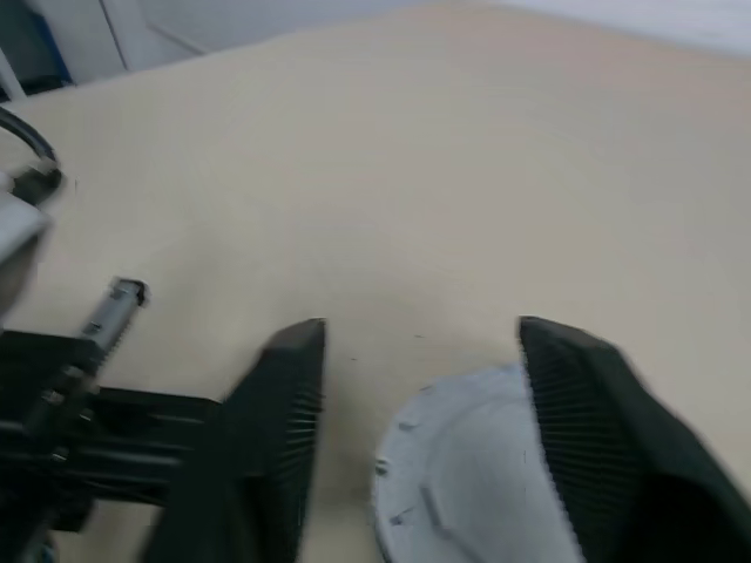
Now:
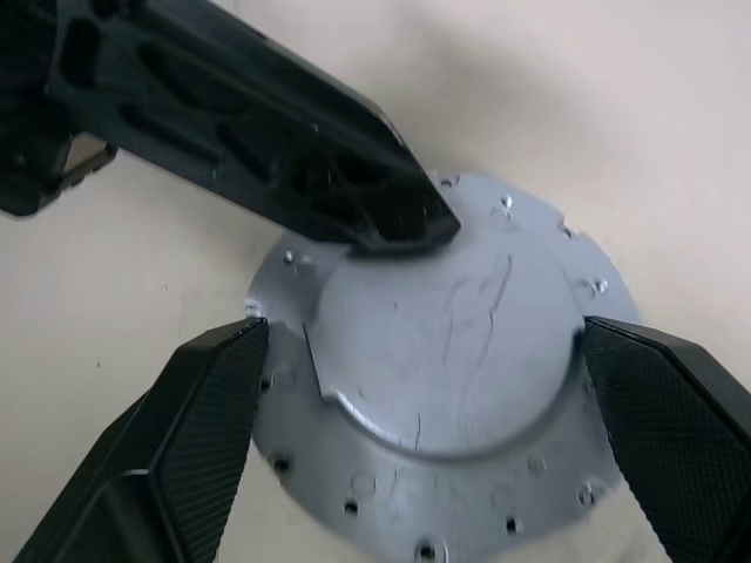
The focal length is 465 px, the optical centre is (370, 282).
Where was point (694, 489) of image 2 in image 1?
on the gripper
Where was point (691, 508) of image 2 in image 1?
on the gripper
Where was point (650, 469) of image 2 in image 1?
on the gripper
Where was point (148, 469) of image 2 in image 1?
on the gripper
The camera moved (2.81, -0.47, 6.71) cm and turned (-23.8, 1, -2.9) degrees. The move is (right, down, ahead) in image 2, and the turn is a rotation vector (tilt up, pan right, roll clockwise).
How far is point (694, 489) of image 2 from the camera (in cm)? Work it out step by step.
Same point in image 1: it moves with the camera, so can't triangulate
Depth ≈ 6.4 cm
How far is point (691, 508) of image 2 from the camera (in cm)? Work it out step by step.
Same point in image 1: it moves with the camera, so can't triangulate
Depth ≈ 6.4 cm
